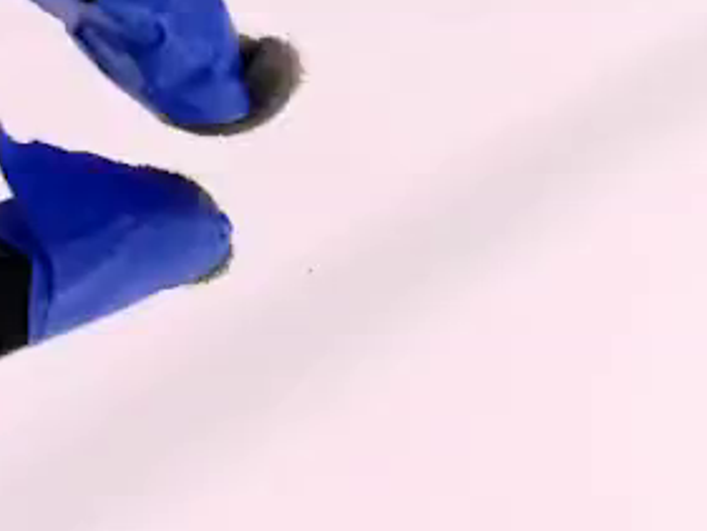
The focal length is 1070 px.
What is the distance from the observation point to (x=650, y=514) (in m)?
0.129

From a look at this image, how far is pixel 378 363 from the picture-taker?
164mm

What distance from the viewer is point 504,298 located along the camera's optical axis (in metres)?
0.170

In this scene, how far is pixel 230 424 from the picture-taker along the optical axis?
0.160 metres

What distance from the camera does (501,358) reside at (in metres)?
0.158

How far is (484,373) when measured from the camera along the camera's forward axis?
156 millimetres

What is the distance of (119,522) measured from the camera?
0.148 m

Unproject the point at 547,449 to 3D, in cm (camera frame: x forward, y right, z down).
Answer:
(14.2, 2.5, 2.6)

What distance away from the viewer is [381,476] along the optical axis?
144mm

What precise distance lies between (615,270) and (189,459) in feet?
0.235

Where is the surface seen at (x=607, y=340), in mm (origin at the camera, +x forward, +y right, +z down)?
(156, 36, 12)

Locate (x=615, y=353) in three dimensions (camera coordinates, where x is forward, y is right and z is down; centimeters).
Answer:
(15.4, 3.7, 1.4)

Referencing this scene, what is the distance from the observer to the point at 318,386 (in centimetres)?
16.2

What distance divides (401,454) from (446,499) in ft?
0.035
